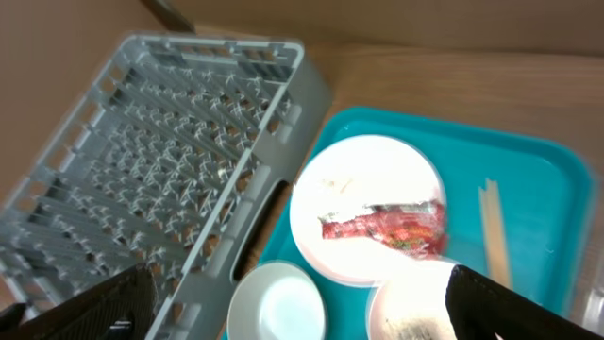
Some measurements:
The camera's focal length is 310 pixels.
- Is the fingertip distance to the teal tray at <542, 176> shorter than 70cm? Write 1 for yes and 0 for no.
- 1
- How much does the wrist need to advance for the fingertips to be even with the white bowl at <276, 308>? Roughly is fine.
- That'd be 20cm.
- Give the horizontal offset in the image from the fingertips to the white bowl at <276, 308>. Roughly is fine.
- Approximately 3cm to the left.
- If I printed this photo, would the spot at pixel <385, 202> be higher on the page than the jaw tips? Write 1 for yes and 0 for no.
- 1.
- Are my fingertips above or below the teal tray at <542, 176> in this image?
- In the image, the fingertips are below the teal tray at <542, 176>.
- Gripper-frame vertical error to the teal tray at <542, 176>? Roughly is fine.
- It's 7cm down in the gripper's frame.
